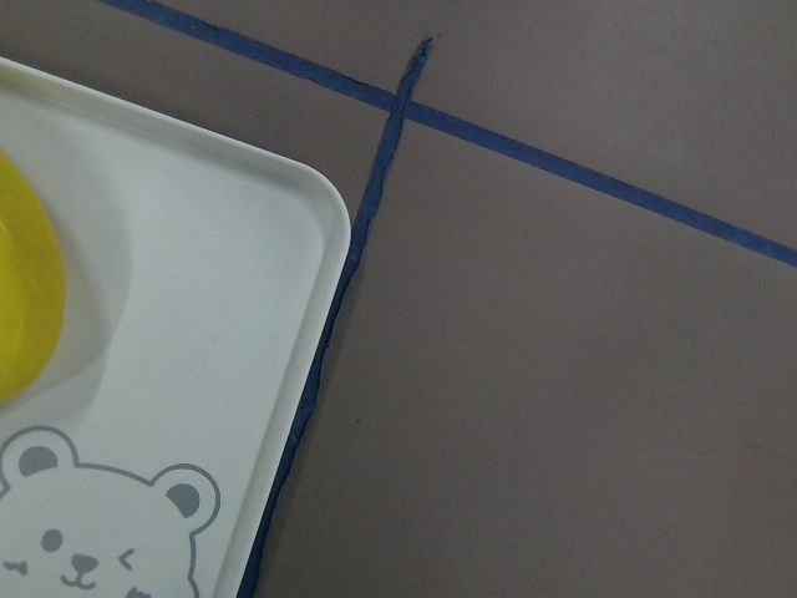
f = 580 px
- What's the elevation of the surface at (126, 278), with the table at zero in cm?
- 0.0 cm
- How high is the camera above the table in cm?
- 29.7 cm
